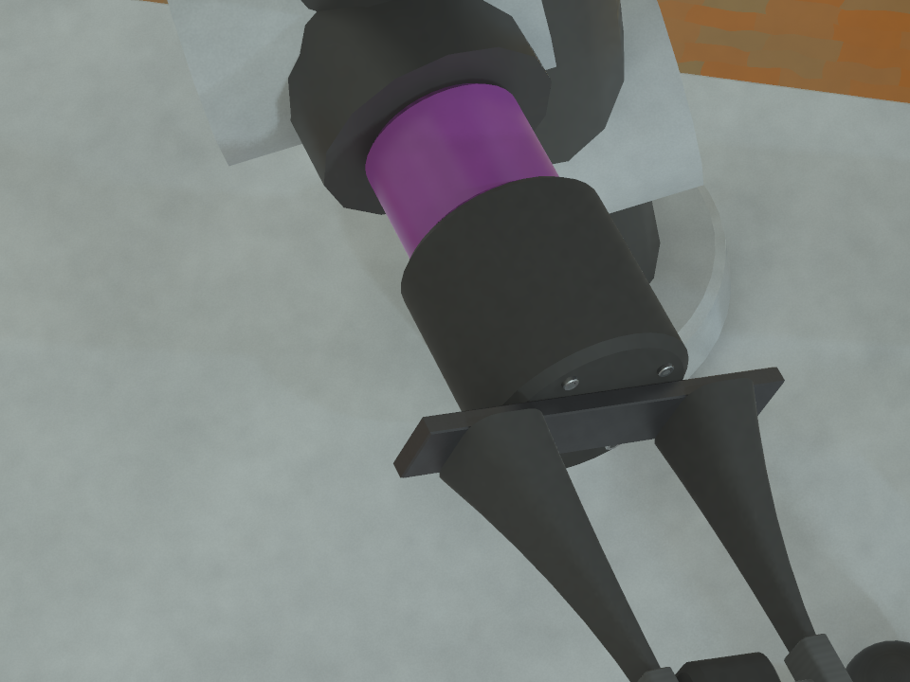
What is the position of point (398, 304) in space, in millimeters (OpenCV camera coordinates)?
(-24, -16, 1238)

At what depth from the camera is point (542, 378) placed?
31.26 inches

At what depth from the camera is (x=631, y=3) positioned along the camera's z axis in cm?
105.4

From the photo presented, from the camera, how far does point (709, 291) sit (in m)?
1.176

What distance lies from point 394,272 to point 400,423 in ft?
0.248

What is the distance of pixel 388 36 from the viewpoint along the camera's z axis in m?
0.843

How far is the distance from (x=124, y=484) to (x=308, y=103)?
393 millimetres

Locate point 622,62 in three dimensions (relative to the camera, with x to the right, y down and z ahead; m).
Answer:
(0.061, -0.101, 1.033)

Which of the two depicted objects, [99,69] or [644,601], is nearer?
[644,601]

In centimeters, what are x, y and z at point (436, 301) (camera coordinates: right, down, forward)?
(-0.5, -1.1, 82.1)

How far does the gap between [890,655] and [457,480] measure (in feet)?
1.107

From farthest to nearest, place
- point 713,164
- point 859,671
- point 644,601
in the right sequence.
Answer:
point 713,164, point 644,601, point 859,671

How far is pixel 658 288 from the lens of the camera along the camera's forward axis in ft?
3.869

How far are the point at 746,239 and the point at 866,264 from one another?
0.174 feet

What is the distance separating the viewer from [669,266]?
46.59 inches

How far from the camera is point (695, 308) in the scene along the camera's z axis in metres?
1.172

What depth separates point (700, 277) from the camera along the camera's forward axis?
117.9 cm

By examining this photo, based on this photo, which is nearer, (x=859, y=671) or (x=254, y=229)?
(x=859, y=671)

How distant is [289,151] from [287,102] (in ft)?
1.365

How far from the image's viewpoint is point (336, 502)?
3.918 feet

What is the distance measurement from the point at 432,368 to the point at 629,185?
179mm

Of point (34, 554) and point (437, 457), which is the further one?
point (34, 554)

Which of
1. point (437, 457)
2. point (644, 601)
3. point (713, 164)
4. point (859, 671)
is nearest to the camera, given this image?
point (437, 457)
